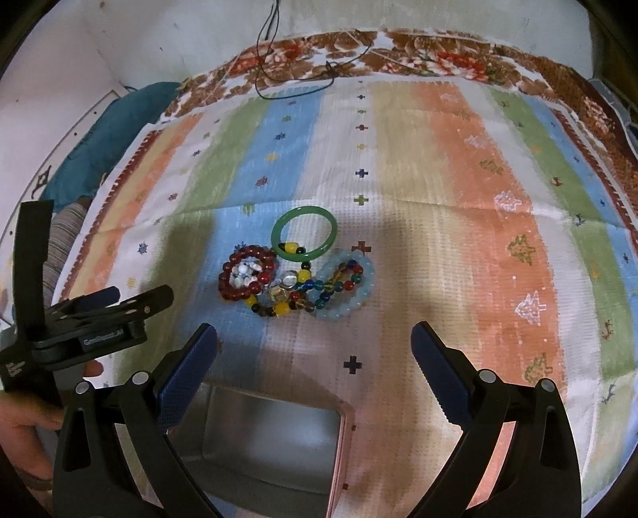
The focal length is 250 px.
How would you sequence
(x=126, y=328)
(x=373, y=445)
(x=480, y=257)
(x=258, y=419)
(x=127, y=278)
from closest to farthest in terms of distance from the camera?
1. (x=126, y=328)
2. (x=373, y=445)
3. (x=258, y=419)
4. (x=480, y=257)
5. (x=127, y=278)

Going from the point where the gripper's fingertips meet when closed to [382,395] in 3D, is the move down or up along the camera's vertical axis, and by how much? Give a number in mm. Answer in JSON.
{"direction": "down", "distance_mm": 75}

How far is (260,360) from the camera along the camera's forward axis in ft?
0.700

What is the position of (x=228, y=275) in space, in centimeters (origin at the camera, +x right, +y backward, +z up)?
(-10.2, -26.6, -1.7)

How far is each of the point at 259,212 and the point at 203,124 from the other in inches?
15.60

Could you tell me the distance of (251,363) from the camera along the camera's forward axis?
8.40 inches

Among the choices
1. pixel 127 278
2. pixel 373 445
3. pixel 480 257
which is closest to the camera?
pixel 373 445

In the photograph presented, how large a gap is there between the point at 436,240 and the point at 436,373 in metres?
0.177

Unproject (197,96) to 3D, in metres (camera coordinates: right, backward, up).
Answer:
(-0.400, -0.607, 0.545)

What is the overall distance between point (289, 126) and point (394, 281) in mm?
336

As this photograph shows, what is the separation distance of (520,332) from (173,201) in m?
0.518

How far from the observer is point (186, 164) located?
41.7 cm

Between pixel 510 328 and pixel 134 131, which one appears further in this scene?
pixel 134 131

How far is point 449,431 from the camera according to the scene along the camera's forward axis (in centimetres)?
14.5

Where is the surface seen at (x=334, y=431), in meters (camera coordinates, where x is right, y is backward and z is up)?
(0.013, -0.167, -0.141)

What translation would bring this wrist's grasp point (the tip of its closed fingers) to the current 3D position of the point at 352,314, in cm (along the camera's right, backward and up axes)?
(3.0, -8.7, -1.2)

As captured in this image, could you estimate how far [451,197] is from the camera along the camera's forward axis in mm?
251

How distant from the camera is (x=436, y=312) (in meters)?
0.199

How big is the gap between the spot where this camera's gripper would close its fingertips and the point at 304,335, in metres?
0.094

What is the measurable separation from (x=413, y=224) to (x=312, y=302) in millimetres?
132

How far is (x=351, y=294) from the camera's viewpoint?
224 mm

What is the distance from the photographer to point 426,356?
95 millimetres

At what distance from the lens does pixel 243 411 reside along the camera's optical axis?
187mm

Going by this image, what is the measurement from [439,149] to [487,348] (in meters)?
0.269

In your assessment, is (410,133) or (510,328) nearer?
(510,328)

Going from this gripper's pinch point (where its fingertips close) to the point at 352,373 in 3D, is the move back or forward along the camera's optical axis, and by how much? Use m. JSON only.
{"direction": "forward", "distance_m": 0.062}
